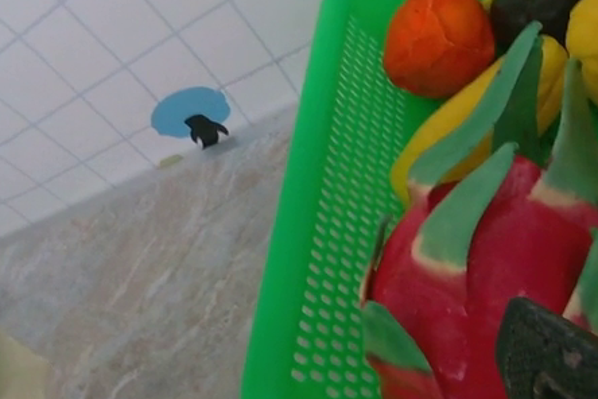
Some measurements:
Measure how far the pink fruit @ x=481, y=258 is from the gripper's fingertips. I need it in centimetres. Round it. 13
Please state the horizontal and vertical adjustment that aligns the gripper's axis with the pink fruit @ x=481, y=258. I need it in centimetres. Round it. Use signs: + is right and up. (9, -5)
